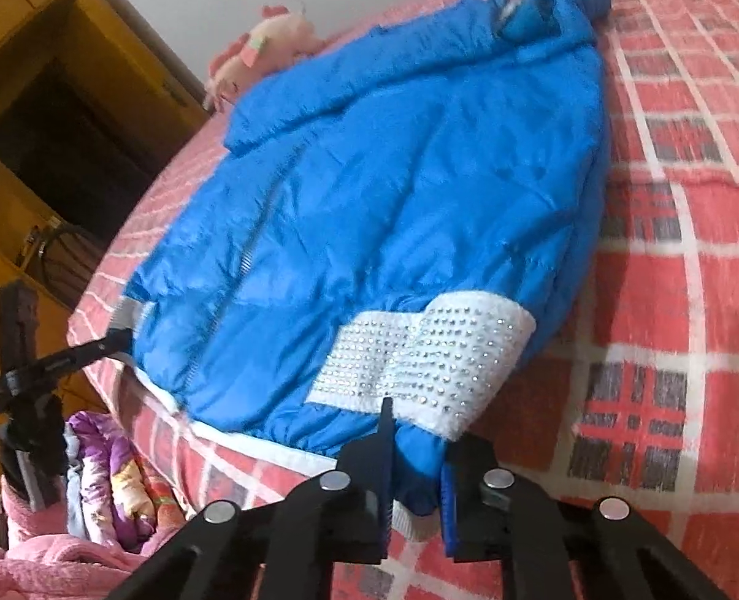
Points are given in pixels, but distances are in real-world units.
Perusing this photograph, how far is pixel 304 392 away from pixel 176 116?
2193mm

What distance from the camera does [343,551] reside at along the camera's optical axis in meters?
0.062

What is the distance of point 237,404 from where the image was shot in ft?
0.627

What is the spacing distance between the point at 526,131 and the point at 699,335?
5.32 inches

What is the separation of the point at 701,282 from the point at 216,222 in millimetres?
369

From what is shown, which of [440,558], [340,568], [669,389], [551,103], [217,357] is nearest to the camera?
[669,389]

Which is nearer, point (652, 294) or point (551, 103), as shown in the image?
point (652, 294)

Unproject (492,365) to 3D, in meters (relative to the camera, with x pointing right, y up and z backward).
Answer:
(0.033, -0.018, -0.098)

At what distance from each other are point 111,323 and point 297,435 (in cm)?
29.9

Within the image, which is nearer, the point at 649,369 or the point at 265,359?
the point at 649,369

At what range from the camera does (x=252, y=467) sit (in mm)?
190

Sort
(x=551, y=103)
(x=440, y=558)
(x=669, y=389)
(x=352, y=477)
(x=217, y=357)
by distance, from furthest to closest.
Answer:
(x=217, y=357)
(x=551, y=103)
(x=440, y=558)
(x=669, y=389)
(x=352, y=477)

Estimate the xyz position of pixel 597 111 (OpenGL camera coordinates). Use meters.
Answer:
(0.123, 0.107, -0.162)

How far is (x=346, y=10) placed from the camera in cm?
109.3

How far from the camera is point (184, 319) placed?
0.269 metres

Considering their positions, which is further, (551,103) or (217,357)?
(217,357)

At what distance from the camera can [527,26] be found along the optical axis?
21.7cm

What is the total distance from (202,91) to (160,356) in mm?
2068

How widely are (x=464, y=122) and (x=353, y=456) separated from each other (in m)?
0.200

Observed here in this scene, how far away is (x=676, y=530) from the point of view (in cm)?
7.6

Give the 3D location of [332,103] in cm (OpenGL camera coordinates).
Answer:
(-3.9, 18.7, -32.5)

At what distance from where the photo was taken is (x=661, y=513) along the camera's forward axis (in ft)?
0.272

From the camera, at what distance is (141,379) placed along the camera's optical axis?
289mm
